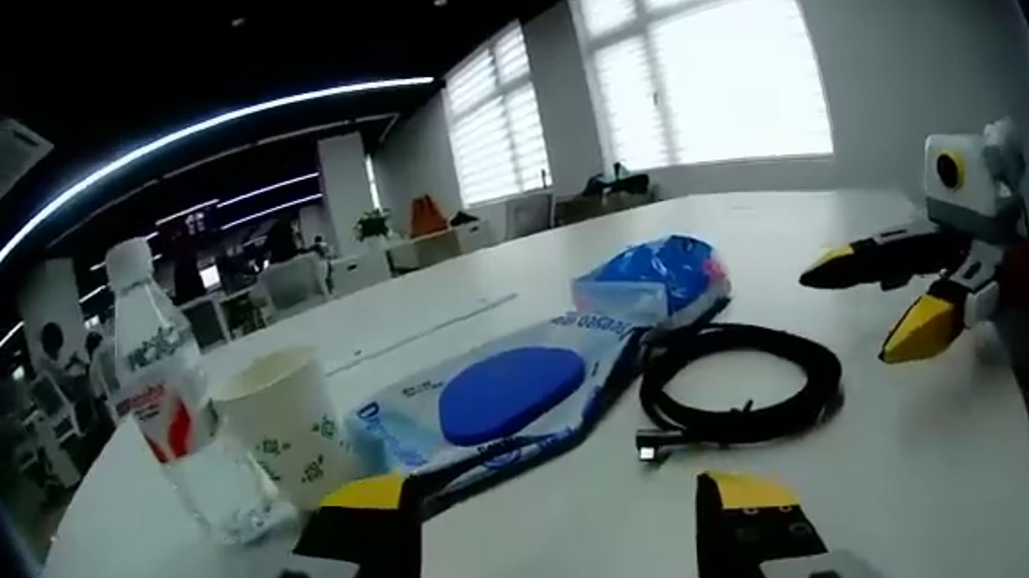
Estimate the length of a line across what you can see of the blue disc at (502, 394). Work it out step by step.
Actual span ≈ 10.2 cm
Opposite edges: (441, 415), (584, 368)
Span in pixels = √((584 − 441)² + (415 − 368)²) = 151 px
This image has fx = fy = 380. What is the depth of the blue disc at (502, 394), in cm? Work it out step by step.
Distance from the camera = focal length × actual span / span in pixels = 380 × 10.2 / 151 = 25.7 cm
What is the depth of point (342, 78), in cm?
310.8
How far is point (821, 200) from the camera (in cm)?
101.7
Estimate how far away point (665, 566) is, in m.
0.12
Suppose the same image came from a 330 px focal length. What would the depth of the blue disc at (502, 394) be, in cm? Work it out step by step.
Distance from the camera = focal length × actual span / span in pixels = 330 × 10.2 / 151 = 22.3 cm
